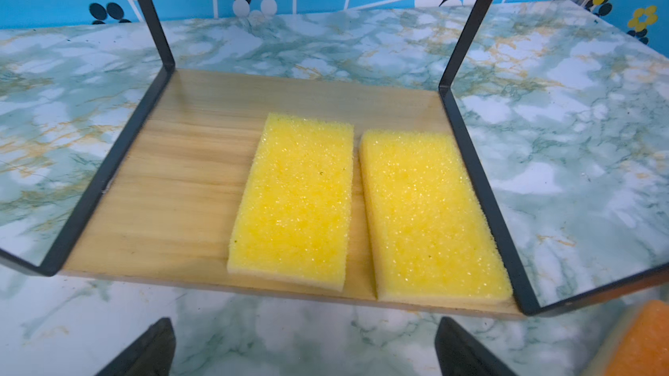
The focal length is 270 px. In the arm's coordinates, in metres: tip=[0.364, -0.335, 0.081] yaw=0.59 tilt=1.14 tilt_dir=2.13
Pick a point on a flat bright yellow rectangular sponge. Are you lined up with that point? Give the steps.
Flat bright yellow rectangular sponge: pixel (292, 199)
Spot straight below the gripper: (294, 360)
Offset right in the picture: about -0.003 m
Offset up in the picture: about 0.077 m
Picture right, in the arm's axes = (cos(yaw), sin(yaw)) = (cos(0.59), sin(0.59)) = (0.831, 0.556)
Picture up, in the arm's axes = (-sin(yaw), cos(yaw)) = (-0.556, 0.831)
Move = offset right * picture right + offset up * picture up = -0.003 * (0.831, 0.556) + 0.077 * (-0.556, 0.831) = (-0.045, 0.062) m
Goal = tip + move = (0.364, -0.335) + (-0.045, 0.062) = (0.319, -0.273) m
Distance to move = sqrt((-0.045)^2 + 0.062^2) = 0.077 m
Lined up (within 0.02 m)? 0.077 >= 0.02, so no
